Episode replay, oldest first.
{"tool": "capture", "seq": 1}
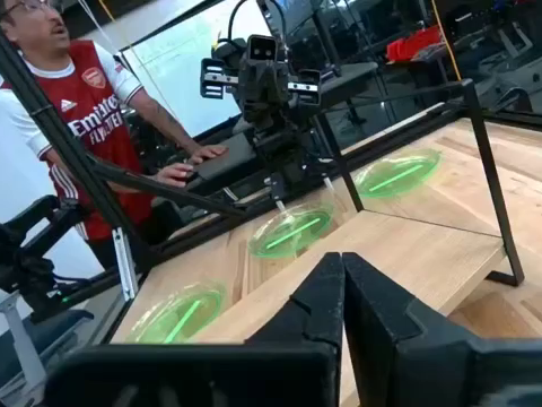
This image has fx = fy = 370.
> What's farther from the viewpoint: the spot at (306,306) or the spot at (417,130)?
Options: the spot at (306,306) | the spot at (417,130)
the spot at (417,130)
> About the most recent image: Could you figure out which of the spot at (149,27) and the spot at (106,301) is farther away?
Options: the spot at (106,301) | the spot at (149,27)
the spot at (149,27)
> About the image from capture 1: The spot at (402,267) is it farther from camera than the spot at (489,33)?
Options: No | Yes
No
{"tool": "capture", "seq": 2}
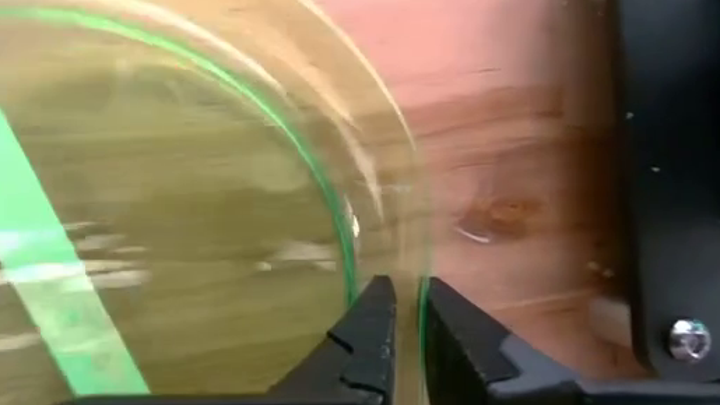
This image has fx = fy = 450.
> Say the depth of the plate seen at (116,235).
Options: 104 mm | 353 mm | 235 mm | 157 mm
104 mm
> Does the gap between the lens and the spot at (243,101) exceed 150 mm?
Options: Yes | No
No
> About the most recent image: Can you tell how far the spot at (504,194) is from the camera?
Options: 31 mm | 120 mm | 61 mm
120 mm
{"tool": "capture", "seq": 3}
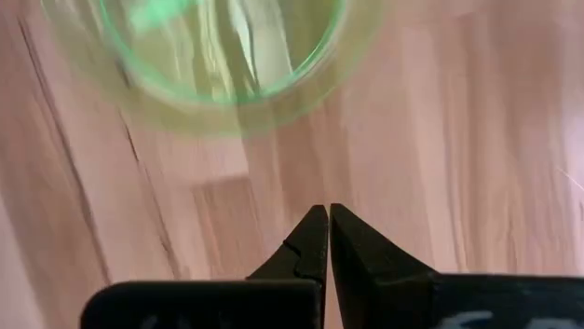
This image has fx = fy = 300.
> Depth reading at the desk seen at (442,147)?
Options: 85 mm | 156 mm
156 mm
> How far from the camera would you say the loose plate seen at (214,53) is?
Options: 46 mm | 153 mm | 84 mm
153 mm
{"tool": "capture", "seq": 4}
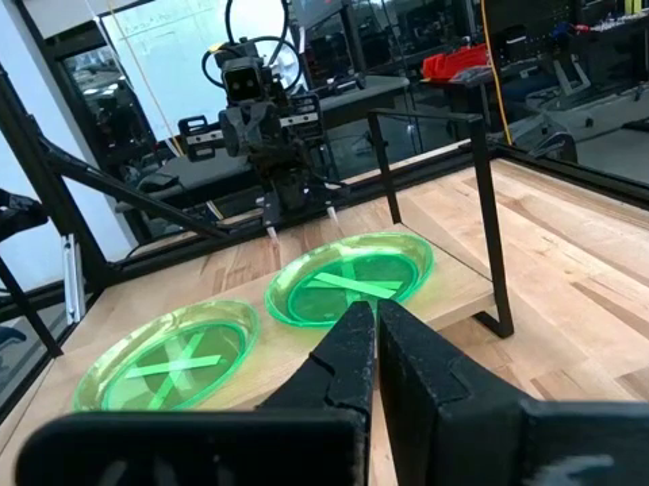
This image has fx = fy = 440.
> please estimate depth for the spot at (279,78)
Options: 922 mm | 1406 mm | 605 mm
605 mm
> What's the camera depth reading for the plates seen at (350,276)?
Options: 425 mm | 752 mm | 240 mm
425 mm
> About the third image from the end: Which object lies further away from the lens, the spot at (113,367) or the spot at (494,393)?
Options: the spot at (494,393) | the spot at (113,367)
the spot at (113,367)
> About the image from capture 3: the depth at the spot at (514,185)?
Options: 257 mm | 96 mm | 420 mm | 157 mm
157 mm
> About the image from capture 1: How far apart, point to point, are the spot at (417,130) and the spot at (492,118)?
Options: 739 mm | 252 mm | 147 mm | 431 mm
147 mm
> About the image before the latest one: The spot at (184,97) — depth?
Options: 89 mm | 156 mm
156 mm
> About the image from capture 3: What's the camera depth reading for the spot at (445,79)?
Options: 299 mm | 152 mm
152 mm
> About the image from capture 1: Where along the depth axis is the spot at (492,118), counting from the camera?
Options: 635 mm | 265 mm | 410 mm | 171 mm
635 mm
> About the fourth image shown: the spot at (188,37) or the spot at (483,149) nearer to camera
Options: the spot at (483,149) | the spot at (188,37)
the spot at (483,149)
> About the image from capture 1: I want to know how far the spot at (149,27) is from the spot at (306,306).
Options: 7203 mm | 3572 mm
3572 mm
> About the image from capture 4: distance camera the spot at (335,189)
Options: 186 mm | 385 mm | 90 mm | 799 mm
799 mm
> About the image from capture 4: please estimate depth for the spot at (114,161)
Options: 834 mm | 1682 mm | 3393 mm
3393 mm
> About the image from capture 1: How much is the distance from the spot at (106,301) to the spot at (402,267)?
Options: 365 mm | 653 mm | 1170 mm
653 mm
